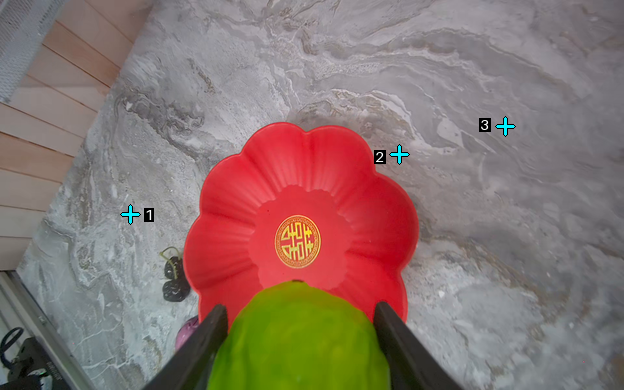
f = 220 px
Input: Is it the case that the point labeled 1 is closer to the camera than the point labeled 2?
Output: No
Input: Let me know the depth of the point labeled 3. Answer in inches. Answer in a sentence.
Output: The distance from the camera to the point labeled 3 is 9.0 in.
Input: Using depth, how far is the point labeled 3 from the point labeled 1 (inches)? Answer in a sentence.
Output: Going straight from the point labeled 3 to the point labeled 1 covers 21.5 in.
